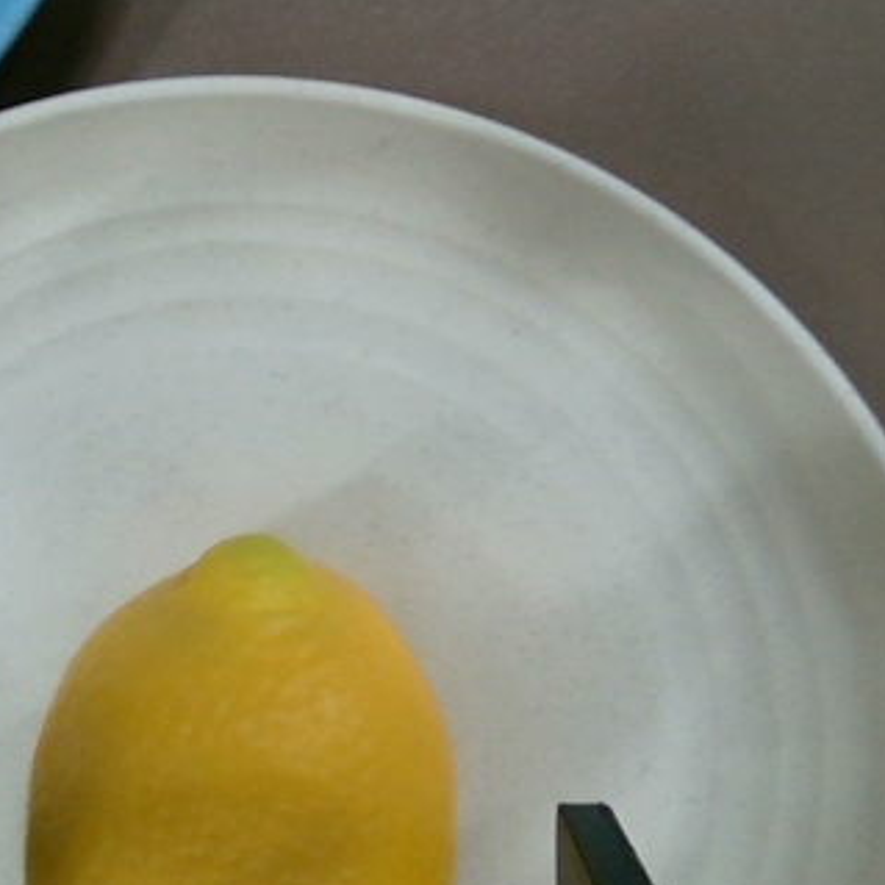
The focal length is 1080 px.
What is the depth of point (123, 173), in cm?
15.7
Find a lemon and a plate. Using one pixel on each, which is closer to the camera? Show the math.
Lemon: pixel (242, 836), depth ≈ 13.8 cm
Plate: pixel (714, 522), depth ≈ 16.6 cm
Compare the depths: 13.8 < 16.6
Closer to the camera: lemon
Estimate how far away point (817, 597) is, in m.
0.161
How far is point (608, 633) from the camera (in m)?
0.176
